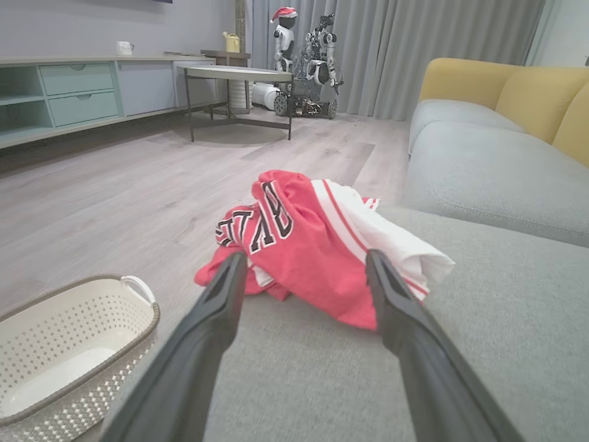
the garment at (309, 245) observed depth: 264 millimetres
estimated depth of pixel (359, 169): 1861 millimetres
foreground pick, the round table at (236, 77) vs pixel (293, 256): pixel (293, 256)
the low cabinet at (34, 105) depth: 1545 millimetres
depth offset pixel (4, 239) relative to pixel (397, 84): -2507 millimetres
